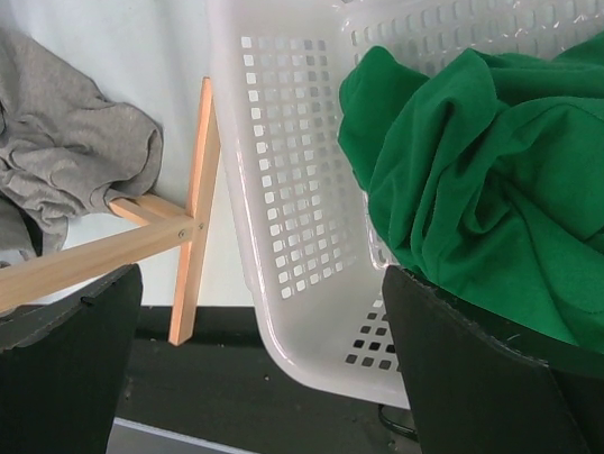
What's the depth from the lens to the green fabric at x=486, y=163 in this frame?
159 mm
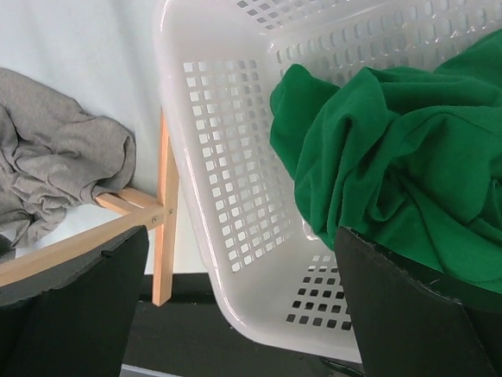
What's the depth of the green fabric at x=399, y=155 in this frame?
161 mm
